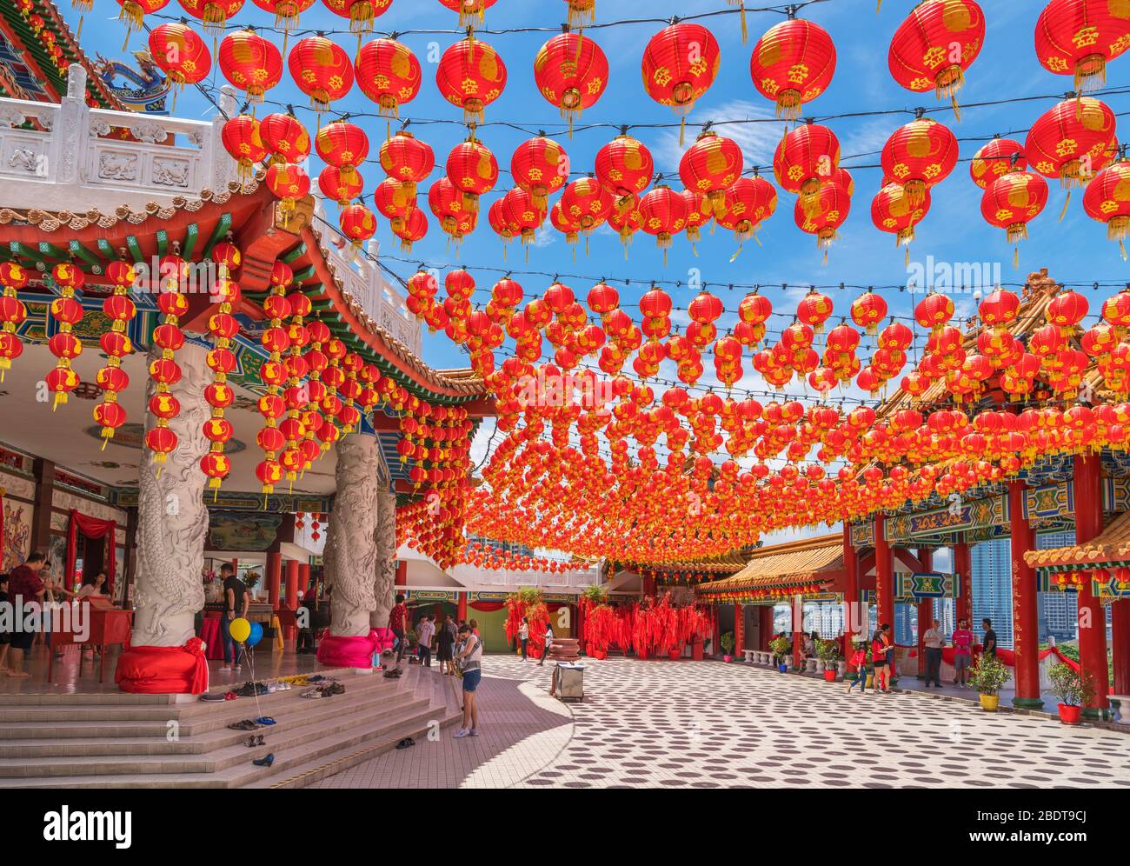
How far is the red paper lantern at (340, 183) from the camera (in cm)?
527.3
